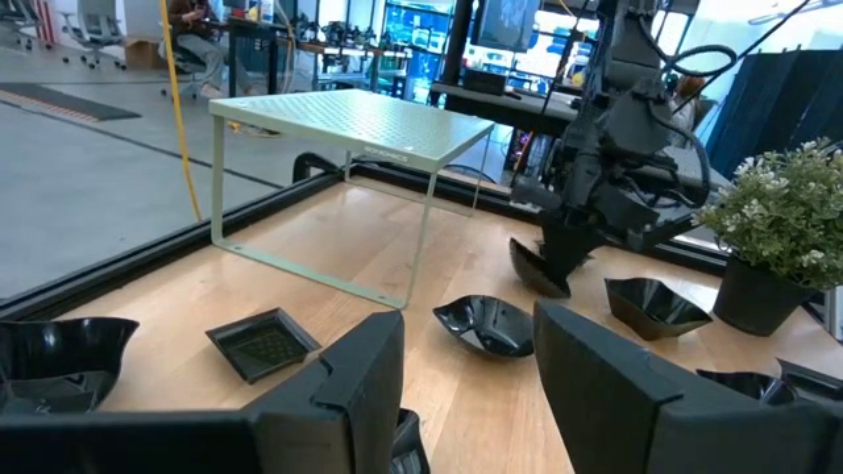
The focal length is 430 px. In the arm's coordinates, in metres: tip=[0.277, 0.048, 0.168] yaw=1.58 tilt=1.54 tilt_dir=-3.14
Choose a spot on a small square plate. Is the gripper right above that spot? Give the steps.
Small square plate: pixel (265, 342)
Where the gripper would land: below the image
Gap right in the image: about -0.104 m
Gap up in the image: about 0.178 m
Image right, in the arm's axes = (cos(yaw), sin(yaw)) = (cos(1.58), sin(1.58)) = (-0.009, 1.000)
Image up, in the arm's axes = (-sin(yaw), cos(yaw)) = (-1.000, -0.009)
Move = gap right * image right + gap up * image up = -0.104 * (-0.009, 1.000) + 0.178 * (-1.000, -0.009) = (-0.177, -0.106) m
New position = tip + move = (0.277, 0.048) + (-0.177, -0.106) = (0.100, -0.058) m
Distance to move = sqrt((-0.177)^2 + (-0.106)^2) = 0.206 m
Lined up (within 0.02 m)? 0.206 >= 0.02, so no
